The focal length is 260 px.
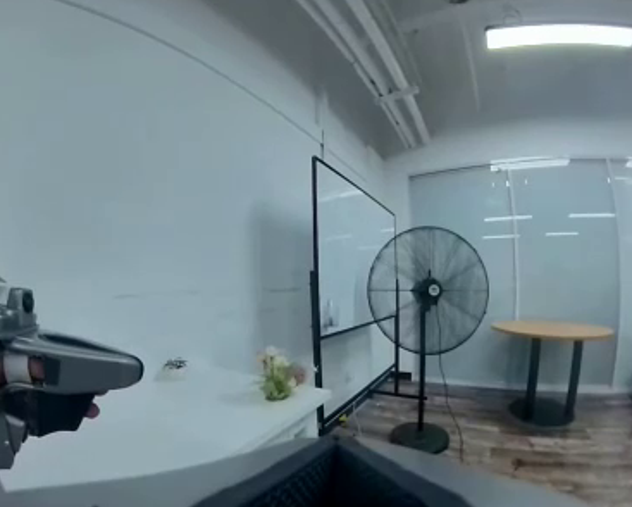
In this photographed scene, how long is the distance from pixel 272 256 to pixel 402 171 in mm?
2294

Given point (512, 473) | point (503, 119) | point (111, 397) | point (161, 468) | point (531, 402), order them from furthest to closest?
point (503, 119) > point (531, 402) > point (512, 473) > point (111, 397) > point (161, 468)

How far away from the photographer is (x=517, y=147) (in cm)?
232.4

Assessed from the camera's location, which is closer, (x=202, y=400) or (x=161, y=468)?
(x=161, y=468)

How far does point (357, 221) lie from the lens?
1647mm

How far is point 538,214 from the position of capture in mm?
2137

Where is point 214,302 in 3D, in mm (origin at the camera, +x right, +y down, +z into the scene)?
(-441, 199, 1079)

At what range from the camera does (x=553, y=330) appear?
1413mm

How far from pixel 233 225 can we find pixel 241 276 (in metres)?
0.25

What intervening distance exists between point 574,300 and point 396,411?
82.03 inches

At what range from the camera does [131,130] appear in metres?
0.86

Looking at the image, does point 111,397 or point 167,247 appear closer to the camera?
point 111,397

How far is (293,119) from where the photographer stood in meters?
1.71

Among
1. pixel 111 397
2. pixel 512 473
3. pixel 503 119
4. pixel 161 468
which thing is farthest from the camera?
pixel 503 119

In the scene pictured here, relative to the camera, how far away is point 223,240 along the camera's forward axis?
3.820 feet

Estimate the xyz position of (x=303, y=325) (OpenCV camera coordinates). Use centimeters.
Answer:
(-7.9, 43.9, 156.2)

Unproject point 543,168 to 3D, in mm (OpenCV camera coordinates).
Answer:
(2312, -1017, 2147)

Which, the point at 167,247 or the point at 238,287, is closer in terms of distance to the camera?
the point at 167,247

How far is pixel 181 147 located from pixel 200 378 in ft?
3.01

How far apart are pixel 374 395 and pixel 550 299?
2.05 m

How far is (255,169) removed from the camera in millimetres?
1389

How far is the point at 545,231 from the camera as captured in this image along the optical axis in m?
2.07

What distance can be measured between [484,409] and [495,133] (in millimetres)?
2880
